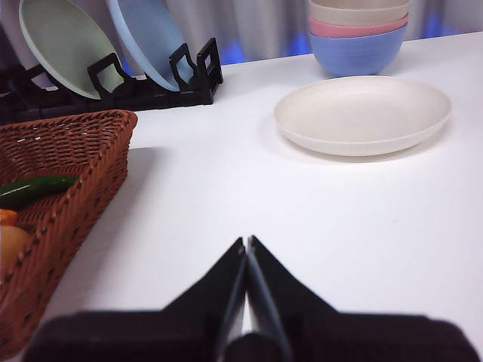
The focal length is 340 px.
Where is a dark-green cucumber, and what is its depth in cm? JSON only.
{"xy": [33, 188], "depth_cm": 35.0}
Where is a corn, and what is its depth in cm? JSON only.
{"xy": [6, 217], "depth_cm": 29.4}
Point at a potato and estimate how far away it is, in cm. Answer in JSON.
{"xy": [9, 244], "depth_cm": 23.4}
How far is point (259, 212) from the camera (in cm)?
31.5
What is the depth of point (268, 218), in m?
0.306
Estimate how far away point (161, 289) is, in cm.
25.6
